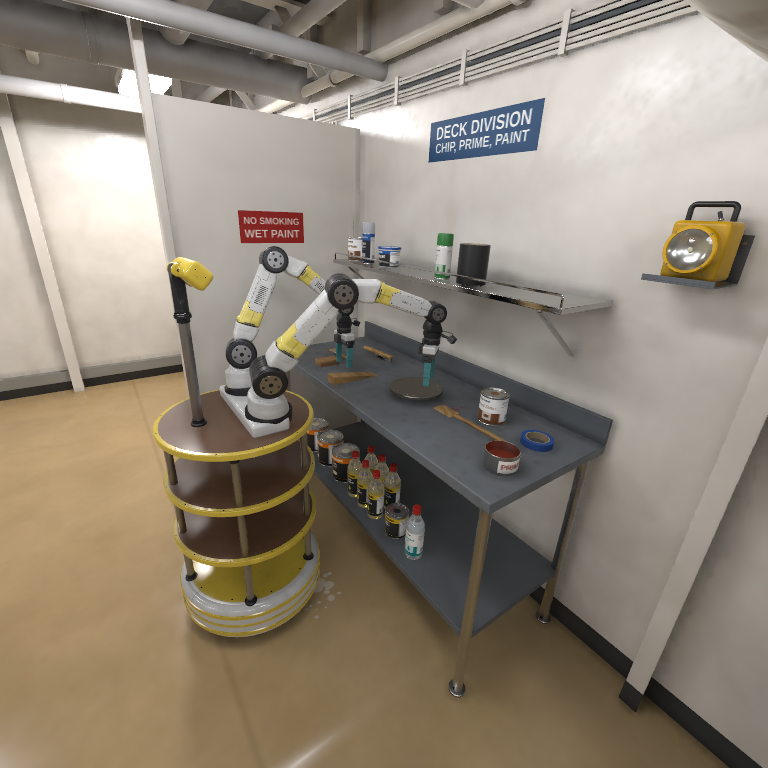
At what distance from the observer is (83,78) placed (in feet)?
10.527

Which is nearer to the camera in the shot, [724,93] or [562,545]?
[724,93]

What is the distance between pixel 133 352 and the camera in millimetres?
4048

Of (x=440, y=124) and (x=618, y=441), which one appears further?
(x=440, y=124)

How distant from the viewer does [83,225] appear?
3.506 metres

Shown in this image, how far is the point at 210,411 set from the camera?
1.593m

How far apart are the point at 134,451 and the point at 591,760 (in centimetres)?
303.5

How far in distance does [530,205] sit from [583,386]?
0.708m

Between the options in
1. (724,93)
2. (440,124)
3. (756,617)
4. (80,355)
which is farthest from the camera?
(80,355)

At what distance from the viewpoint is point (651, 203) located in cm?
121.1

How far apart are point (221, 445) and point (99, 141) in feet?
11.532

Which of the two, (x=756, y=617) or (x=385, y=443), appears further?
(x=385, y=443)

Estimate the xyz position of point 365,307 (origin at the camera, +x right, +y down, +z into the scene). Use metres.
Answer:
(-0.119, -0.492, 2.615)

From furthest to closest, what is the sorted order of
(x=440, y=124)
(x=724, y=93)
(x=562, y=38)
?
(x=440, y=124) > (x=562, y=38) > (x=724, y=93)

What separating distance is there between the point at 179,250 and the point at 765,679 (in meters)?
2.739

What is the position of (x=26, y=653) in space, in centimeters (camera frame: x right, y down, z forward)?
(-139.8, 105.4, 158.9)

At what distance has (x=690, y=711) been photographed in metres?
1.403

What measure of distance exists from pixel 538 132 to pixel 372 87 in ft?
3.746

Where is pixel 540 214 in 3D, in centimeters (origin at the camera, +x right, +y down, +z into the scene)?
(58.0, -62.9, 150.7)

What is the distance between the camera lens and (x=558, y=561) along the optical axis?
166.3 cm

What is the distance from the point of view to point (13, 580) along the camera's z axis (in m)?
1.892

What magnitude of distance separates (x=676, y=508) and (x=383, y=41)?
2407 mm

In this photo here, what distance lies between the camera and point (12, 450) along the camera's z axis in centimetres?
287.7
